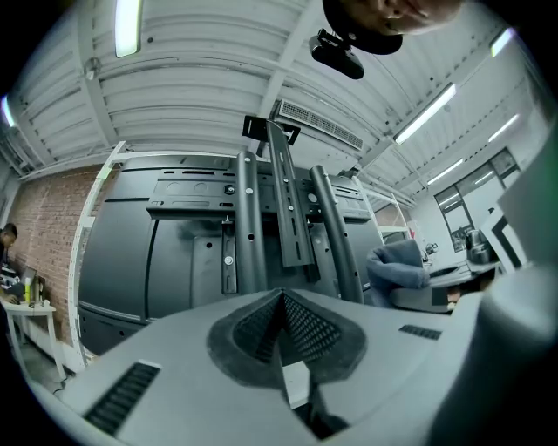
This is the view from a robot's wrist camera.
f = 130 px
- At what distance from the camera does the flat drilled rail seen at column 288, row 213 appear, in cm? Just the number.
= 31.4
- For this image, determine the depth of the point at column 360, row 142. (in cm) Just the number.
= 146.3
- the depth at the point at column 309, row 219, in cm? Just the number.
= 34.6
